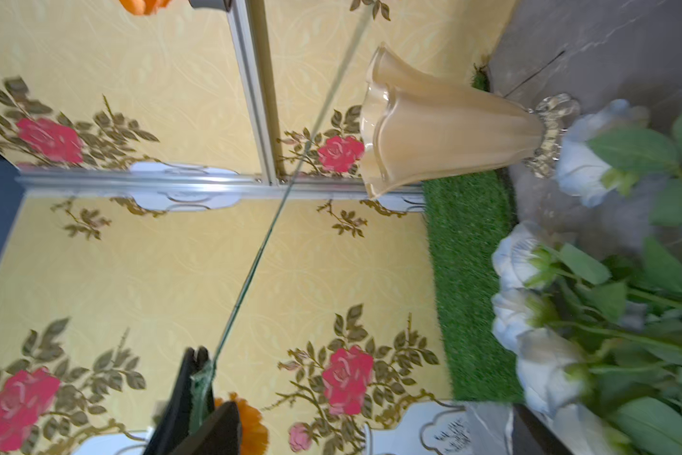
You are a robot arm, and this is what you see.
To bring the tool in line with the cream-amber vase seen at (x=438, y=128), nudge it right.
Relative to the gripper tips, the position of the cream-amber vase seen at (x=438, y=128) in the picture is higher.
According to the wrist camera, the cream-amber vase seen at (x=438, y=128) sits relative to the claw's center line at 3.4 cm up.
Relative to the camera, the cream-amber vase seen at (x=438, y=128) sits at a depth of 31.3 cm.
